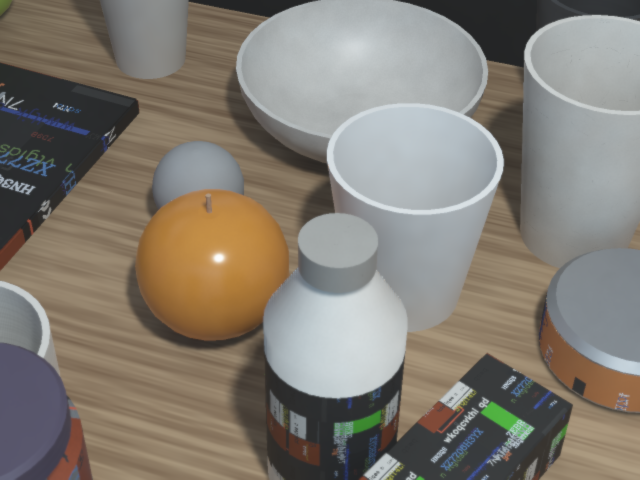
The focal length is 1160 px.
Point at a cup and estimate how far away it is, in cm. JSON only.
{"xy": [417, 177], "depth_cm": 60.0}
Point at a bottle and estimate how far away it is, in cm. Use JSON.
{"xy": [333, 356], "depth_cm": 43.8}
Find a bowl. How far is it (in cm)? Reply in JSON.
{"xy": [354, 67], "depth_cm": 74.3}
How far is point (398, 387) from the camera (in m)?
0.47
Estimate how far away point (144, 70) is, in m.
0.74
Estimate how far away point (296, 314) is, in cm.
44.1
